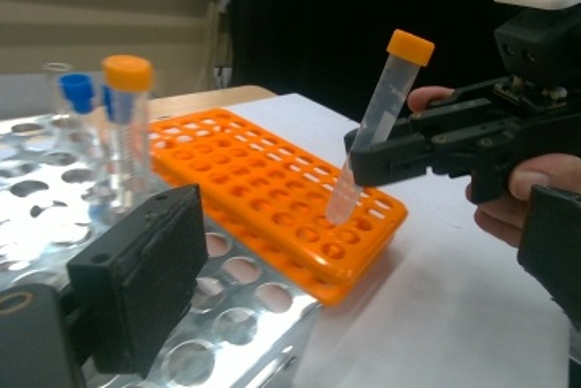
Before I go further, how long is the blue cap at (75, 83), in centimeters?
From one end to the other, the blue cap at (75, 83) is roughly 2.0 cm.

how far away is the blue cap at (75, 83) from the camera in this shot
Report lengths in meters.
The distance between the lens and the blue cap at (75, 83) is 0.198 m.

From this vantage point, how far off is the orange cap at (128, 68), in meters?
The distance between the lens and the orange cap at (128, 68) is 0.165 m.

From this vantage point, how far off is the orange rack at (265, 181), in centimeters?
The distance between the lens and the orange rack at (265, 181) is 30.1 cm.

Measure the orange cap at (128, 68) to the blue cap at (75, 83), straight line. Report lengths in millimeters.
The orange cap at (128, 68) and the blue cap at (75, 83) are 59 mm apart.

